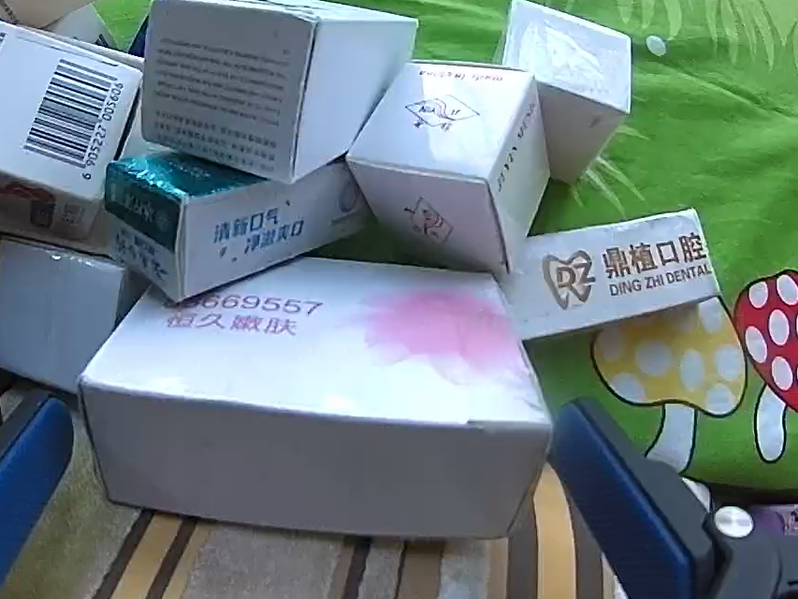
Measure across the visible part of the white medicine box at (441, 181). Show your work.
True size: about 5.4 cm
Edges: (414, 250), (489, 65)
Size in the image = sqrt((489 - 414)^2 + (250 - 65)^2) = 200 px
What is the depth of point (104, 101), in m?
0.14
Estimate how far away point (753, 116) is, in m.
0.19
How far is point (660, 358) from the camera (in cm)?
16.0
